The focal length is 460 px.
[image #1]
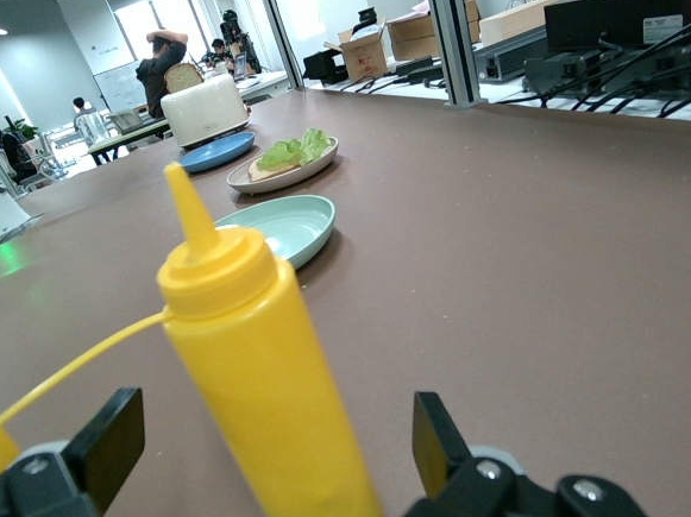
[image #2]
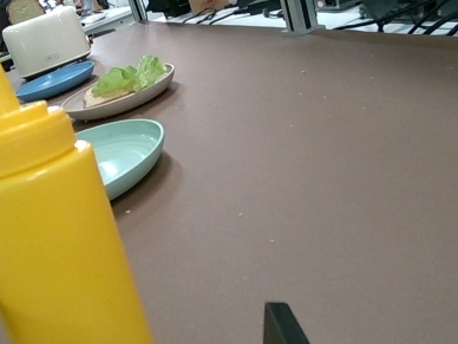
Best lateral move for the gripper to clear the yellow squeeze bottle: right.
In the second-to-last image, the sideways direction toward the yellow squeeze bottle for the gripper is left.
